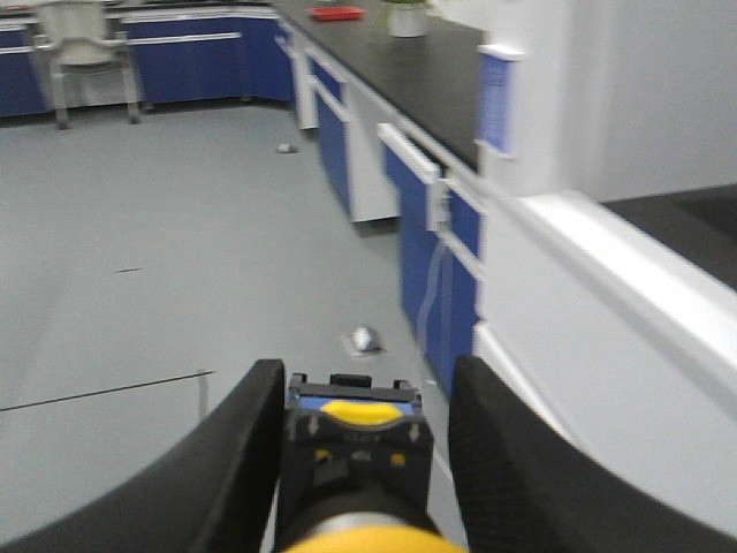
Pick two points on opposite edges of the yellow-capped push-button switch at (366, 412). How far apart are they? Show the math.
True size ≈ 1.7 cm
Endpoints: (321, 410), (402, 415)
Size in pixels = sqrt((402 - 321)^2 + (415 - 410)^2) = 81 px
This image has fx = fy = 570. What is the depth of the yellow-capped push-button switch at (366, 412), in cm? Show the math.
Distance from the camera = focal length * true size / size in pixels = 570 * 1.7 / 81 = 12.0 cm
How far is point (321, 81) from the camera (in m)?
2.602
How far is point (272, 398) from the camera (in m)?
0.100
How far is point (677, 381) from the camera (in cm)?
46.6
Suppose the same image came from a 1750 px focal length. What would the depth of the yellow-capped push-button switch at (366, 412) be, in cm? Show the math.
Distance from the camera = focal length * true size / size in pixels = 1750 * 1.7 / 81 = 36.7 cm
